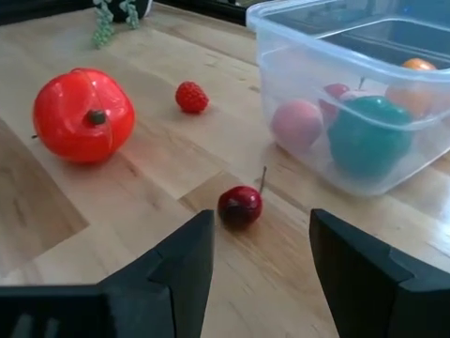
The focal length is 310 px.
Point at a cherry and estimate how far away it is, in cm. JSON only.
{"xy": [241, 200], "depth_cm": 15.2}
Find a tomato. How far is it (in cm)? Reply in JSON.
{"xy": [84, 114], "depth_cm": 17.5}
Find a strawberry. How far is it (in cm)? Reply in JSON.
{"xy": [190, 97], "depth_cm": 24.2}
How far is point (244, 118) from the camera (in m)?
0.247
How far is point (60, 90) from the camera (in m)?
0.174
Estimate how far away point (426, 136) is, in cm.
13.9
